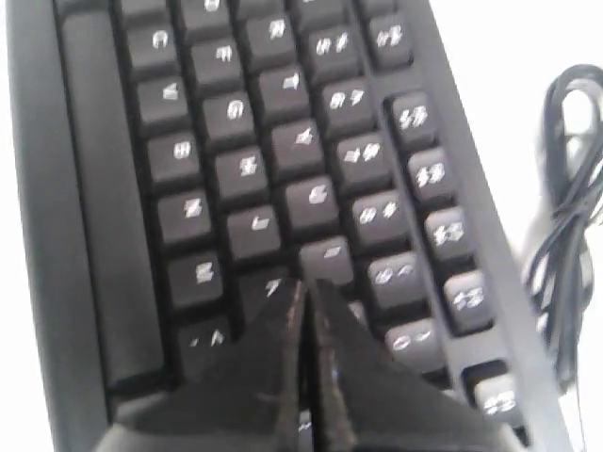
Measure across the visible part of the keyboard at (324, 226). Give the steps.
Physical span ≈ 14.7 cm
Edge pixels: (24, 226), (500, 226)
Span in the image = 500 − 24 = 476 px
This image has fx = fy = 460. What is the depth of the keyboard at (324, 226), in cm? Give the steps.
Depth = focal length × physical span ÷ span in the image = 460 × 14.7 ÷ 476 = 14.2 cm
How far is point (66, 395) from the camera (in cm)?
13.1
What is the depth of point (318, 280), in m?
0.12
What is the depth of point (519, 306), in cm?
14.0
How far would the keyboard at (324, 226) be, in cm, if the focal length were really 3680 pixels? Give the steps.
Depth = focal length × physical span ÷ span in the image = 3680 × 14.7 ÷ 476 = 113.6 cm
